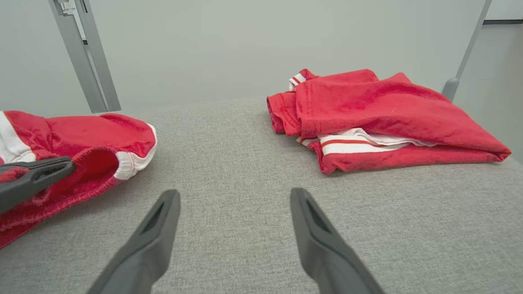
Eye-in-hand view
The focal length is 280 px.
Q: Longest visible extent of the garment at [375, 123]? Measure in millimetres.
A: 208mm
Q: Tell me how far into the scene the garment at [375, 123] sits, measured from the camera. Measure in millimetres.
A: 260mm
